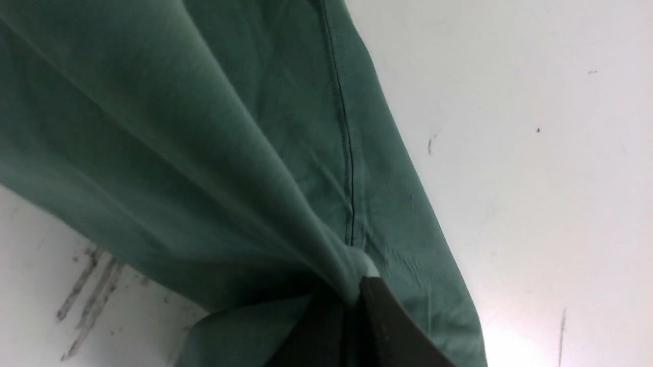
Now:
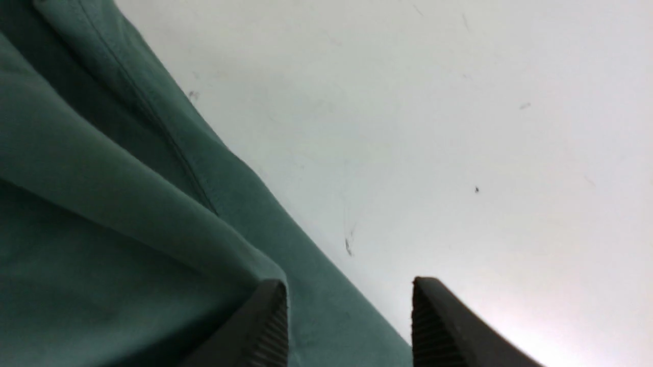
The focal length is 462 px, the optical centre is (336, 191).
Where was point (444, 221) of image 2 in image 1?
[491, 153]
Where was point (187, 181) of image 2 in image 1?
[320, 55]
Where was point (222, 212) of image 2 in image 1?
[337, 87]
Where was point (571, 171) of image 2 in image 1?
[599, 147]
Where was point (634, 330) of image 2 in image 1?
[609, 292]
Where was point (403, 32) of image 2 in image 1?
out of view
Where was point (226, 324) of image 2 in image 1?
on the gripper
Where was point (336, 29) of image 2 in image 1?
out of view
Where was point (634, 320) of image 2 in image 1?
[611, 284]
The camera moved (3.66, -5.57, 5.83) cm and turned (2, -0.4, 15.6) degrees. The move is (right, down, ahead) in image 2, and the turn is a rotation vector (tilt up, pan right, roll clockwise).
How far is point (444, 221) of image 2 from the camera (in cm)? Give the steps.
In image 1: (491, 153)
Lens distortion: small
Corrected for the turn = (491, 153) rotated by (-2, 0.4, -15.6) degrees = (480, 128)
Shift in y = 128 - 221 = -93 px
Pixels from centre = 128 - 191 = -63 px
Depth = (focal length * move down - pixels from centre * move ahead) / shift = (462 * (-5.57) - (-63) * 5.83) / (-93) = (-2573.34 - (-367.29)) / (-93) = -2206.05 / (-93) = 23.7 cm
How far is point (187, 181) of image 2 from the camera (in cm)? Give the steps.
In image 1: (320, 55)
Lens distortion: small
Corrected for the turn = (320, 55) rotated by (-2, 0.4, -15.6) degrees = (290, 81)
Shift in x = 290 - 187 = 103 px
Pixels from centre = 290 - 336 = -46 px
Depth = (focal length * move right - pixels from centre * move ahead) / shift = (462 * 3.66 - (-46) * 5.83) / 103 = (1690.92 - (-268.18)) / 103 = 1959.1 / 103 = 19.0 cm
